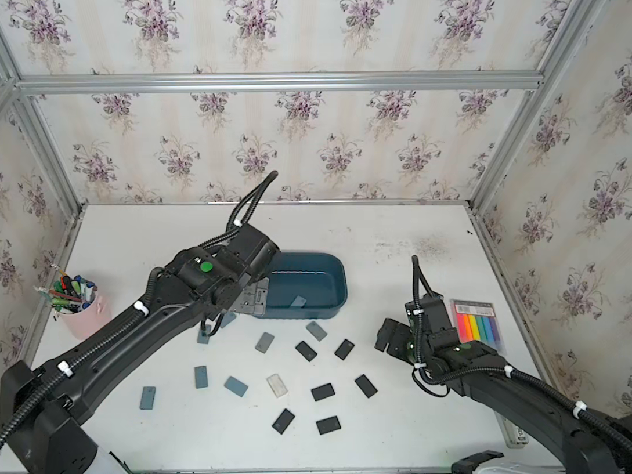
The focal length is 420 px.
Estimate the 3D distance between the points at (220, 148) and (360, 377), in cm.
66.4
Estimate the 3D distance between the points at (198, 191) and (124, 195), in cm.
21.4
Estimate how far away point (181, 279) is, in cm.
51.1
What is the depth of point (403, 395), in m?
0.871
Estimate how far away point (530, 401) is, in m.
0.512
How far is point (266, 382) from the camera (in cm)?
88.8
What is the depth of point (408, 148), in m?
1.148
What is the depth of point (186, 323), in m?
0.507
